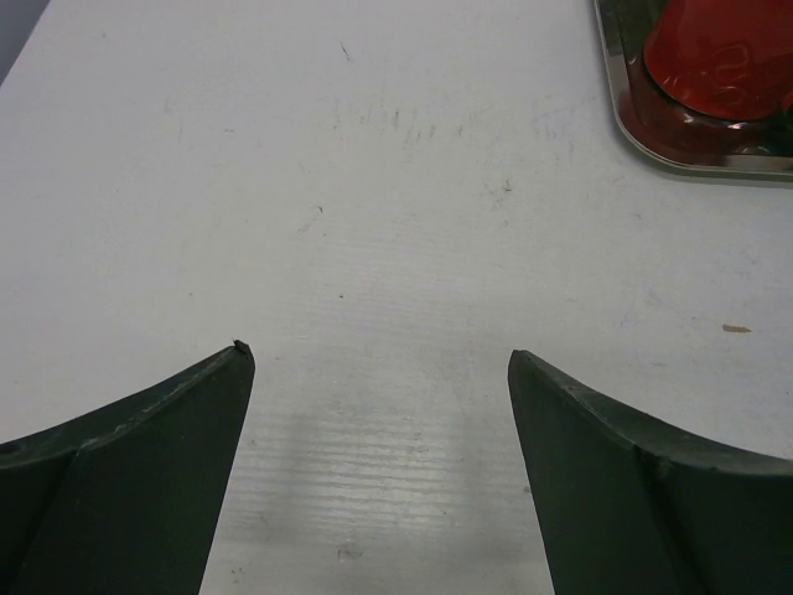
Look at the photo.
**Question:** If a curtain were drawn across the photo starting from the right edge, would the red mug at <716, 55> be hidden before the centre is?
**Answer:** Yes

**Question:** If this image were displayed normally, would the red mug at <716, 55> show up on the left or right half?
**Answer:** Right

